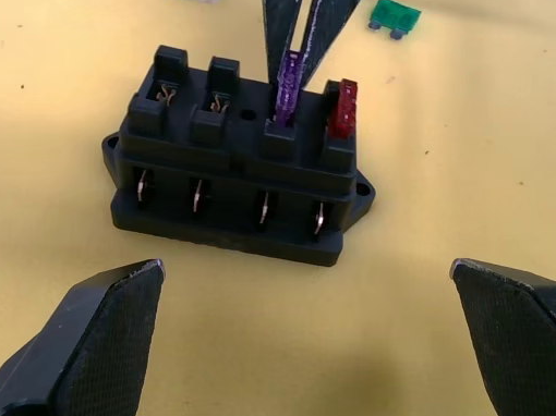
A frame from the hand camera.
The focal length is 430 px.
> Width of the green blade fuse at column 394, row 15 please.
Around 1.2 cm.
> Is the green blade fuse at column 394, row 15 nearer to the camera than the translucent purple blade fuse at column 289, row 87, or the other way round?
The translucent purple blade fuse.
> Roughly how long would you say the green blade fuse at column 394, row 15 is?
Around 1.9 cm.
